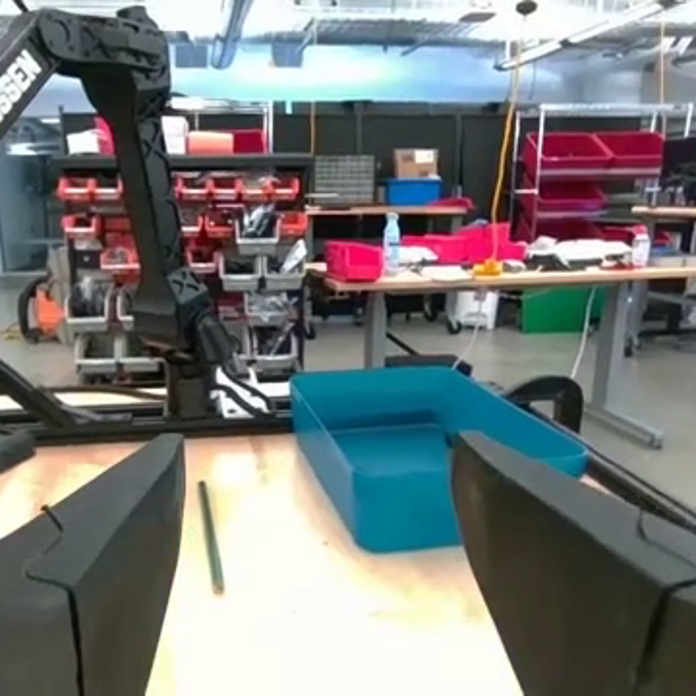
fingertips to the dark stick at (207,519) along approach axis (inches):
13
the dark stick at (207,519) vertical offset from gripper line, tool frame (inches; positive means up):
-10
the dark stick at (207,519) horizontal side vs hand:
left
